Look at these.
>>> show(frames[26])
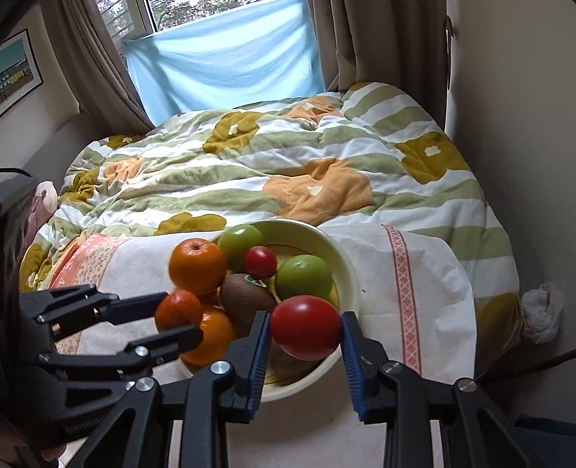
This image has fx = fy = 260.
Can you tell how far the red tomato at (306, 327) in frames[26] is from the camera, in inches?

3.9

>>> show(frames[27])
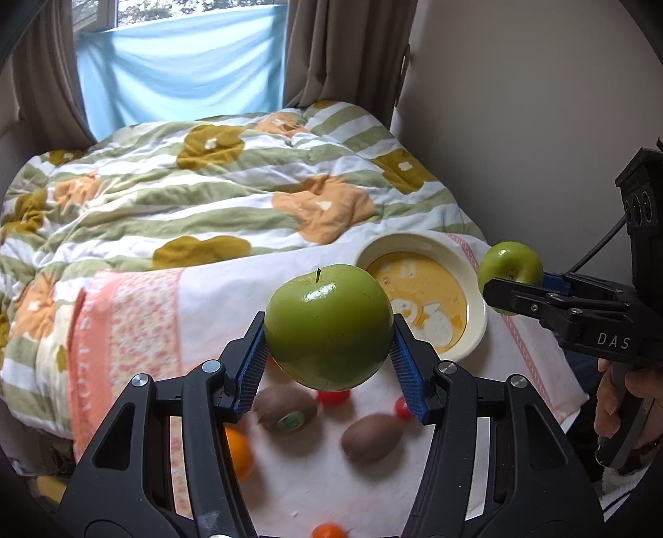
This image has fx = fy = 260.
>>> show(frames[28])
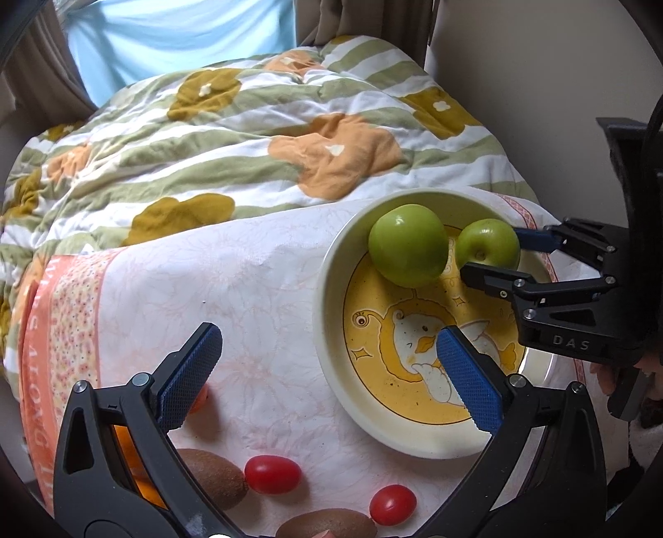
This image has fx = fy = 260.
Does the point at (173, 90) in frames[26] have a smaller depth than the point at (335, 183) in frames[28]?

no

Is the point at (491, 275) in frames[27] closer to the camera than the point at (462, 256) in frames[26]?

yes

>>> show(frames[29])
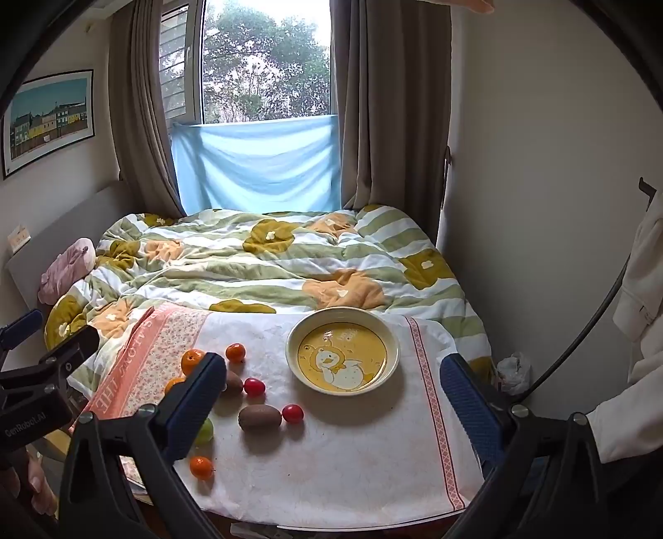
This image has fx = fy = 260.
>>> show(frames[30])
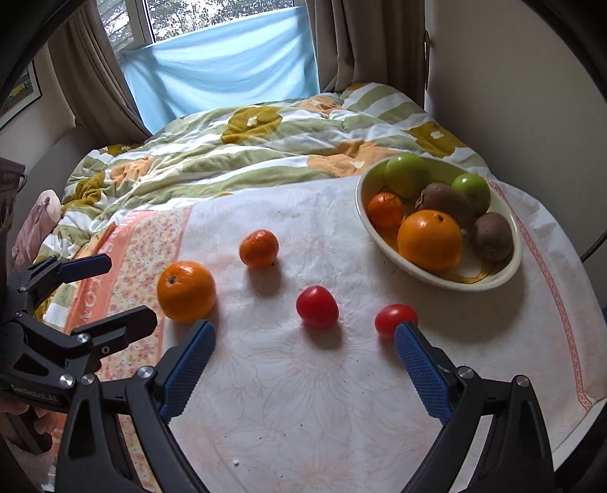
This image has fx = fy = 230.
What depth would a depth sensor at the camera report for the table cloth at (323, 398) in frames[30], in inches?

6.0

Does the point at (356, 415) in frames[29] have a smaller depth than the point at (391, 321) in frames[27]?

no

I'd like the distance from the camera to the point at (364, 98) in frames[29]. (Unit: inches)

39.3

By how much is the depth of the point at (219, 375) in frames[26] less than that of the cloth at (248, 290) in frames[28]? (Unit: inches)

4.4

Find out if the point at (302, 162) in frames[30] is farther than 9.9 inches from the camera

yes

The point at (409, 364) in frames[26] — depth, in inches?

7.5

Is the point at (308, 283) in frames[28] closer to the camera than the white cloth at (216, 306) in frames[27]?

yes

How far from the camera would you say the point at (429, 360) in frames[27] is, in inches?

3.1

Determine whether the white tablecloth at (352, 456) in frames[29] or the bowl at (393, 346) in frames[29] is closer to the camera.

white tablecloth

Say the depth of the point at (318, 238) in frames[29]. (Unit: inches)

41.6

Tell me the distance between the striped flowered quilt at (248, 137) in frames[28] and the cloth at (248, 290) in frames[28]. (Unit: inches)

18.6

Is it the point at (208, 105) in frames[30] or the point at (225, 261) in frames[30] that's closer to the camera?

point at (225, 261) in frames[30]

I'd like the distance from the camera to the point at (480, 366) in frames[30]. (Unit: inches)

5.6

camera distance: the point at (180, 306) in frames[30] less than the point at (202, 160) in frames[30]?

yes

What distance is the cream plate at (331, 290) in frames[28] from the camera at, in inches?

6.2

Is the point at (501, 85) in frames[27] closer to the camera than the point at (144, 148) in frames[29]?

yes

